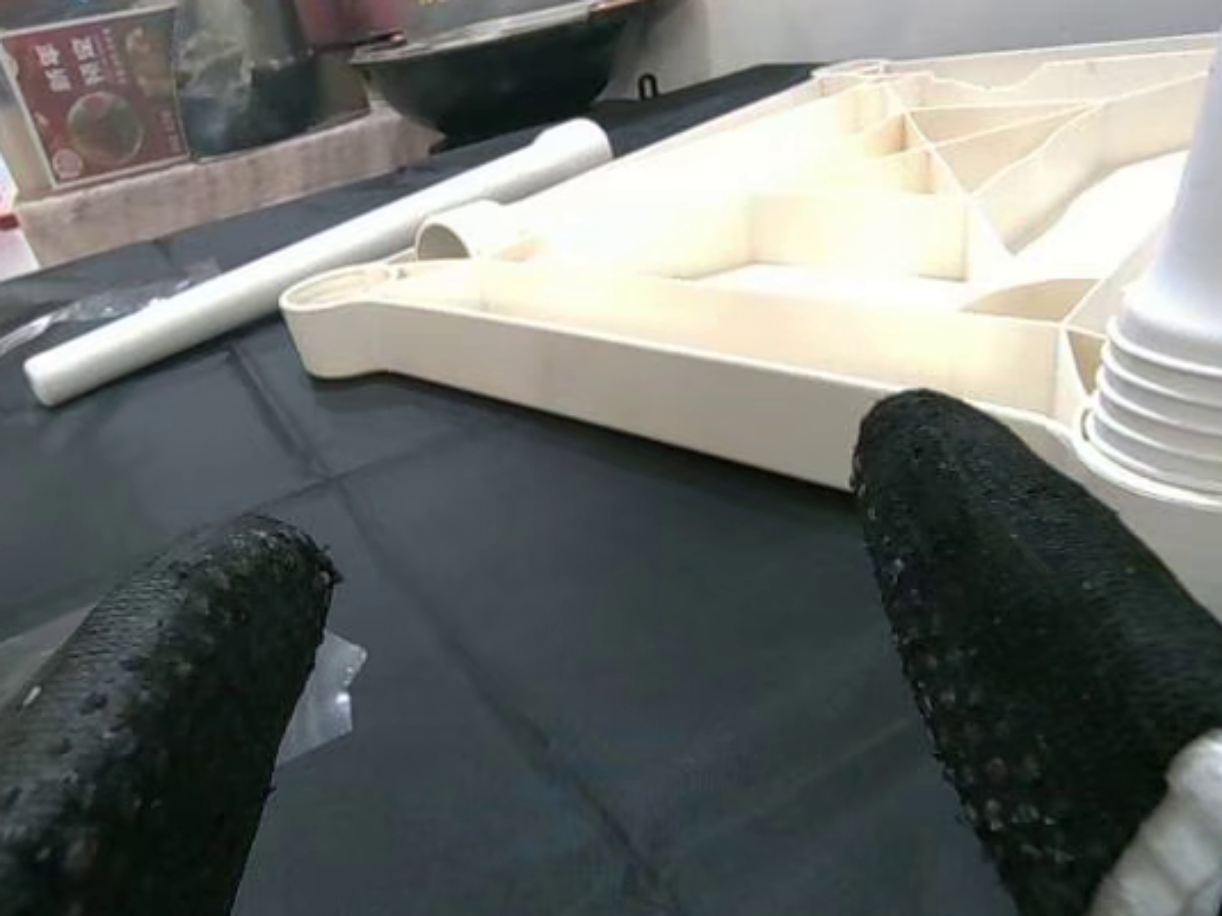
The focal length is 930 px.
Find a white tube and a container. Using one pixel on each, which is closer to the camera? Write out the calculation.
White tube: at (567, 151), depth: about 60.9 cm
Container: at (60, 26), depth: about 114.1 cm
Compare the depths: 60.9 < 114.1
Answer: white tube
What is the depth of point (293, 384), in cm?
43.4
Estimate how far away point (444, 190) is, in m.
0.575
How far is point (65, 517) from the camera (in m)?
0.359
